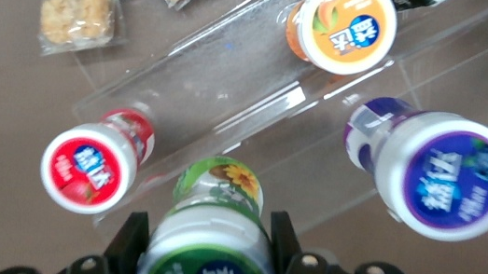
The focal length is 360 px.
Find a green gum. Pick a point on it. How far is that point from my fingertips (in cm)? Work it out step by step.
Where the fingertips would meet: at (212, 225), depth ≈ 15.5 cm
Green gum: at (208, 241), depth ≈ 12.7 cm
Ahead = object depth - fingertip depth = 12.7 - 15.5 = -2.8 cm
Right of the fingertips ≈ 0.0 cm
Down from the fingertips ≈ -0.4 cm
Straight-line distance = √(ahead² + right² + down²) = √((-2.8)² + 0.0² + (-0.4)²) = 2.8 cm
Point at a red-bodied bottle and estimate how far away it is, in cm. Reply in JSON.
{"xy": [96, 160], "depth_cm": 22.1}
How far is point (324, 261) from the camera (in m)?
0.10
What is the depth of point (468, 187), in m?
0.15
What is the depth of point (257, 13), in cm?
36.9
